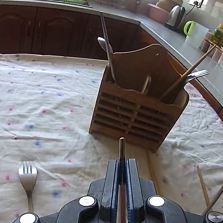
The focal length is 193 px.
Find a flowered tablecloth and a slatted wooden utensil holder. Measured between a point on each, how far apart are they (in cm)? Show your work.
Flowered tablecloth: pixel (10, 110), depth ≈ 33.7 cm
Slatted wooden utensil holder: pixel (138, 113), depth ≈ 32.7 cm
Gap in the image plane ≈ 24.7 cm
Depth gap = 33.7 - 32.7 = 1.0 cm
Total distance = √(gap in the image plane² + depth gap²) = √(24.7² + 1.0²) = 24.7 cm
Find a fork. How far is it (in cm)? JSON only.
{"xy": [28, 178], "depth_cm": 23.8}
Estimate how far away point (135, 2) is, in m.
1.461
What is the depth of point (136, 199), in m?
0.079
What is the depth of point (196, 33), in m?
1.076
